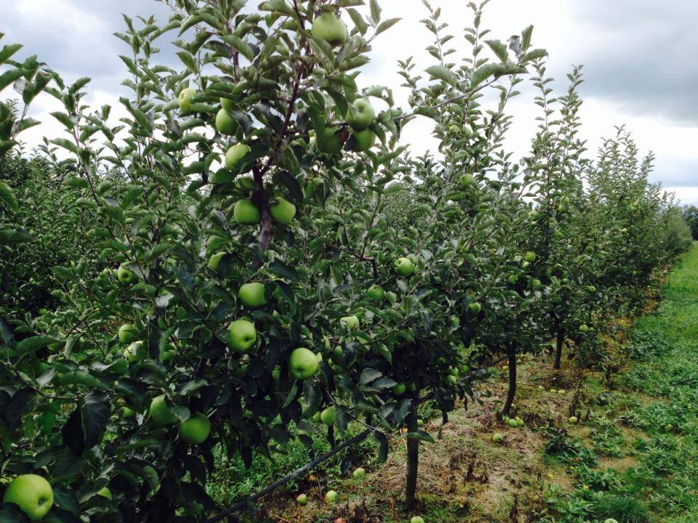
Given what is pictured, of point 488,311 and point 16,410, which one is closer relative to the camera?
point 16,410

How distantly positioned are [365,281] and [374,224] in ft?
1.27

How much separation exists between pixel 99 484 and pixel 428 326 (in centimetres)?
164

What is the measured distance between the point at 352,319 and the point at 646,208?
9688 mm

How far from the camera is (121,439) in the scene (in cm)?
152

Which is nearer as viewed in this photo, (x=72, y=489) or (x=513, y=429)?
(x=72, y=489)

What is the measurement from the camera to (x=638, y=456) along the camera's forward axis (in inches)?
182

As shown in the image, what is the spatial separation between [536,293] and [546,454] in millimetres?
1955

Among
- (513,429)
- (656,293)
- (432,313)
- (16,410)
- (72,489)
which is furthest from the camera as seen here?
(656,293)

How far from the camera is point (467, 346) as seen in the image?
3309mm

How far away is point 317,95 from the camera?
4.13 feet

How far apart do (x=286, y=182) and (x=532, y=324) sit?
3.74m

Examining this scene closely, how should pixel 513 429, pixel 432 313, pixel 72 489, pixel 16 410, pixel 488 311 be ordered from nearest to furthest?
pixel 16 410 → pixel 72 489 → pixel 432 313 → pixel 488 311 → pixel 513 429

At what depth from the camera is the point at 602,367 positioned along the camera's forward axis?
6.75 m

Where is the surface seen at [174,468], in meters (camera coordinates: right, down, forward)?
(-0.63, 0.75, 1.52)

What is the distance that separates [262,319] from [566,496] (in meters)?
3.78

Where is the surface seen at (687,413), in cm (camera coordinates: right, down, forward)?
(441, 198, 547)

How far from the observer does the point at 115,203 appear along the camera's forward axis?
156 cm

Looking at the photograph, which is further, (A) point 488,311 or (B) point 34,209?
(B) point 34,209

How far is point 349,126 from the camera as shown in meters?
1.52

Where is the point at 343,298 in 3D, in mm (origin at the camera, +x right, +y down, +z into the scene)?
(-31, 213, 2387)

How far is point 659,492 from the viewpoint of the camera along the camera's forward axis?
4.00 metres

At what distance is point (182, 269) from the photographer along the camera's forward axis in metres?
1.43
